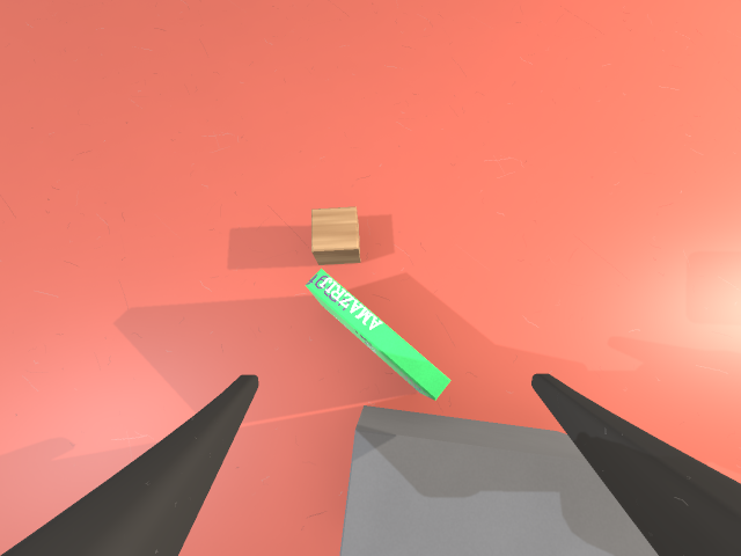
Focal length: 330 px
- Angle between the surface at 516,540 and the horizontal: 0 deg
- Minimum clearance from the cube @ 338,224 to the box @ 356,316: 2 cm
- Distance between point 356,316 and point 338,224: 6 cm
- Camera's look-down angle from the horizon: 74 deg
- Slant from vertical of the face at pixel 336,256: 0 deg
